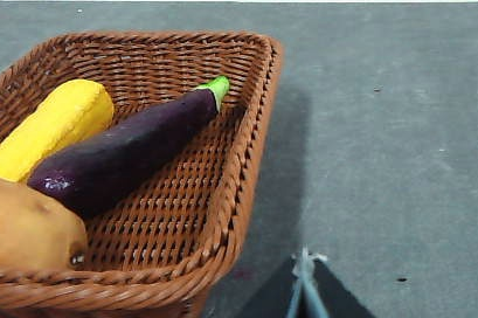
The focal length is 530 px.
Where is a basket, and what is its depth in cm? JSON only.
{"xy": [171, 239], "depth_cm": 30.6}
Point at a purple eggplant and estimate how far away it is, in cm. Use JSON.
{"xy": [90, 174], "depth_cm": 29.4}
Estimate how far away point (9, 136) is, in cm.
32.4
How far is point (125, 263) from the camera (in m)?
0.291
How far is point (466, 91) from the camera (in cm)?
48.6
